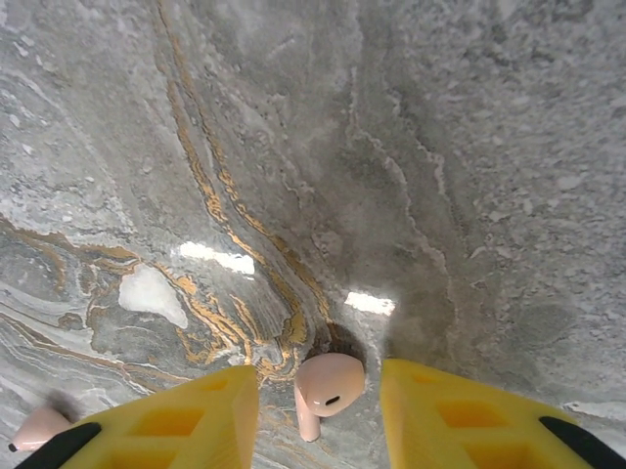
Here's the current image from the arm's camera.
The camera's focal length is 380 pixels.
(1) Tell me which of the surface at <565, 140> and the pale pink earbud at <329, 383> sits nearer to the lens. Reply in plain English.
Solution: Looking at the surface at <565, 140> and the pale pink earbud at <329, 383>, the camera sits closer to the surface at <565, 140>.
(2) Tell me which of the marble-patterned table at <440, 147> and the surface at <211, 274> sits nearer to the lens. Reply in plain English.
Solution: Looking at the marble-patterned table at <440, 147> and the surface at <211, 274>, the camera sits closer to the marble-patterned table at <440, 147>.
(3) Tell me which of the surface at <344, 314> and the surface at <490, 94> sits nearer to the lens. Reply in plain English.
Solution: Looking at the surface at <344, 314> and the surface at <490, 94>, the camera sits closer to the surface at <490, 94>.
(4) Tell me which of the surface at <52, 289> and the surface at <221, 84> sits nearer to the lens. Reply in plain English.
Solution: Looking at the surface at <52, 289> and the surface at <221, 84>, the camera sits closer to the surface at <221, 84>.
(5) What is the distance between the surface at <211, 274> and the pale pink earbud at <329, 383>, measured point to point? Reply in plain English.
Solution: distance from the surface at <211, 274> to the pale pink earbud at <329, 383> is roughly 0.040 metres
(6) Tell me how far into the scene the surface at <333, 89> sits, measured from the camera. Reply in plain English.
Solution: In this image, the depth of the surface at <333, 89> is roughly 0.073 metres.
